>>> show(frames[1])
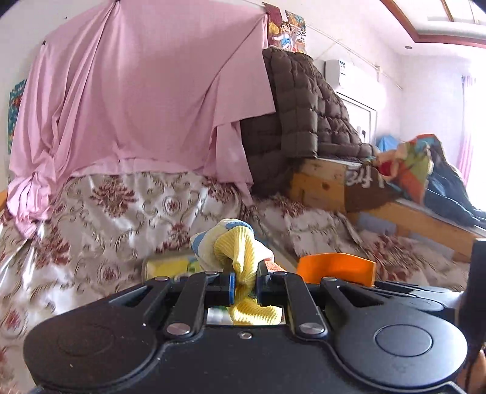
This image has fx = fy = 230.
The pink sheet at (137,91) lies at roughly 85.7 centimetres from the camera.
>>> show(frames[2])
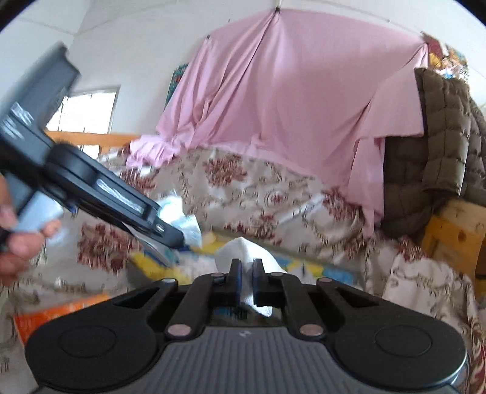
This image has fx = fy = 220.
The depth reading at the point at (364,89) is 85.3 centimetres.
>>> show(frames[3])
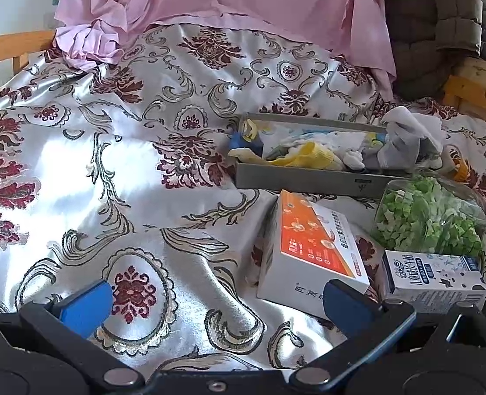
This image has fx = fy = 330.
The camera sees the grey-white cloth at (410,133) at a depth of 39.5 centimetres.
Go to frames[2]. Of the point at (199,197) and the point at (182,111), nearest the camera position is the point at (199,197).
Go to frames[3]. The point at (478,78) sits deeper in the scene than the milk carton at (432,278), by 39.7 centimetres.
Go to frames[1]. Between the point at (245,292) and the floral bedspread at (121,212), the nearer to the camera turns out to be the point at (245,292).
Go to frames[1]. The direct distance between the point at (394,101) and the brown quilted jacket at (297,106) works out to 228.5 centimetres.
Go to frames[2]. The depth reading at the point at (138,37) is 114.4 centimetres.
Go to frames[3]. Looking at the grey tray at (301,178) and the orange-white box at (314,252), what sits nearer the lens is the orange-white box.
